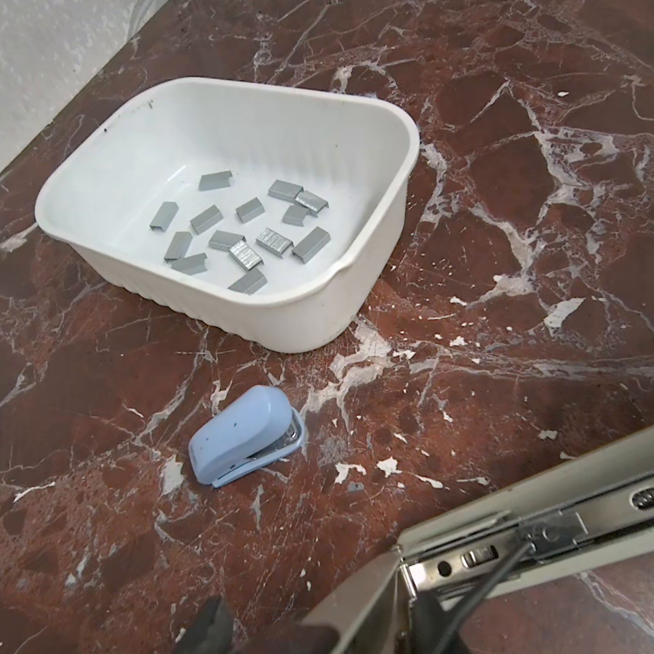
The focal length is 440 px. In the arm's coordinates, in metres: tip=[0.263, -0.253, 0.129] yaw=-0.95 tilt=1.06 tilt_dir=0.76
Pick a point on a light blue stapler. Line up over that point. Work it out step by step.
Light blue stapler: pixel (253, 432)
Where the gripper would land: (382, 649)
Error right in the picture ≈ -0.052 m
Error up in the picture ≈ 0.086 m
Picture right, in the arm's axes = (cos(yaw), sin(yaw)) = (cos(-0.95), sin(-0.95)) = (0.582, -0.813)
Picture up, in the arm's axes = (-sin(yaw), cos(yaw)) = (0.813, 0.582)
Move = error right · picture right + error up · picture up = -0.052 · (0.582, -0.813) + 0.086 · (0.813, 0.582) = (0.040, 0.092) m
Target = tip + move = (0.263, -0.253) + (0.040, 0.092) = (0.303, -0.161) m
Distance to move = √(0.040² + 0.092²) = 0.100 m
Lined up before the move (within 0.02 m)? 0.100 ≥ 0.02, so no
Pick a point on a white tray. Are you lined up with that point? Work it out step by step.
White tray: pixel (336, 143)
Where the gripper would land: (382, 649)
Error right in the picture ≈ -0.001 m
Error up in the picture ≈ 0.286 m
Picture right, in the arm's axes = (cos(yaw), sin(yaw)) = (cos(-0.95), sin(-0.95)) = (0.582, -0.813)
Picture up, in the arm's axes = (-sin(yaw), cos(yaw)) = (0.813, 0.582)
Move = error right · picture right + error up · picture up = -0.001 · (0.582, -0.813) + 0.286 · (0.813, 0.582) = (0.232, 0.167) m
Target = tip + move = (0.263, -0.253) + (0.232, 0.167) = (0.495, -0.086) m
Distance to move = √(0.232² + 0.167²) = 0.286 m
Lined up (within 0.02 m)? 0.286 ≥ 0.02, so no
